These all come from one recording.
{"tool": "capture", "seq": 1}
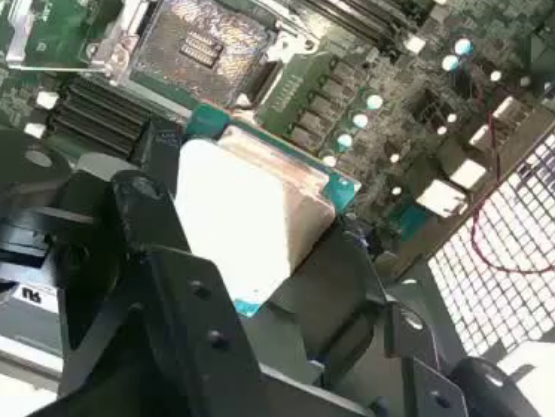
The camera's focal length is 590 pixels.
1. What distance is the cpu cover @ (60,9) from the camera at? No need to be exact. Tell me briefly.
About 287 millimetres from the camera.
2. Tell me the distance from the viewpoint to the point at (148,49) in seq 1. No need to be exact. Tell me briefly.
It's about 297 millimetres away.
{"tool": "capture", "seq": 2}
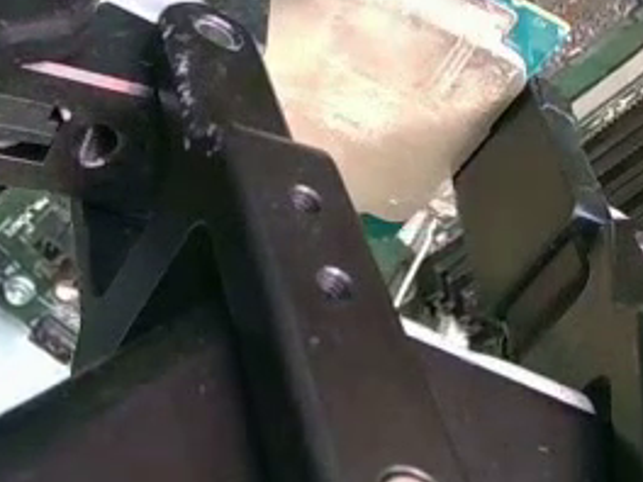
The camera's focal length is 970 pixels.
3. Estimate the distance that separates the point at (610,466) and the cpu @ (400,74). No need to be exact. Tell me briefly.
Looks like 72 millimetres.
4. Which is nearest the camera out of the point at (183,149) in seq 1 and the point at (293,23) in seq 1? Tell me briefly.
The nearer one is the point at (183,149) in seq 1.
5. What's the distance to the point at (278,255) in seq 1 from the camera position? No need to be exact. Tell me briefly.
It's about 154 millimetres away.
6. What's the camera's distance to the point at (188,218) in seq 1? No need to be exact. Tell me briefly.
It's roughly 143 millimetres from the lens.
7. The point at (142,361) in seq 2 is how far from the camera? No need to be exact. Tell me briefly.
About 74 millimetres.
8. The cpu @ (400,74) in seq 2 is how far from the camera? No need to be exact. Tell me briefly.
I'd estimate 143 millimetres.
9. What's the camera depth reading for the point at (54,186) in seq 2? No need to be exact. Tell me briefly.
It's roughly 105 millimetres from the lens.
